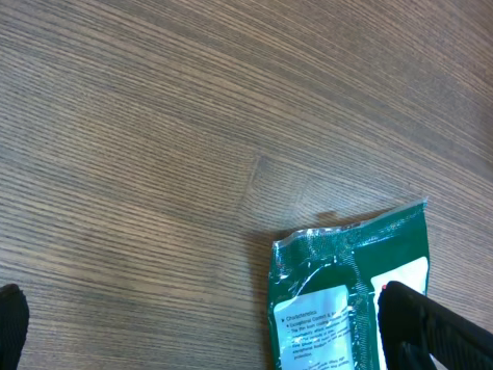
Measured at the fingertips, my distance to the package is 14.8 centimetres.
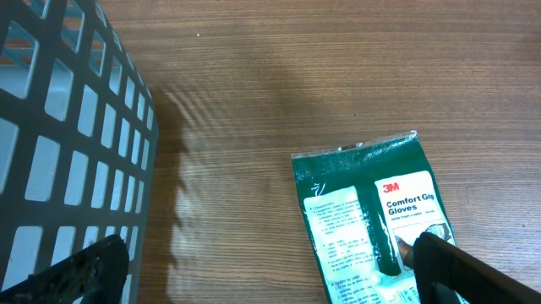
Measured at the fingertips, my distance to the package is 19.0 centimetres.
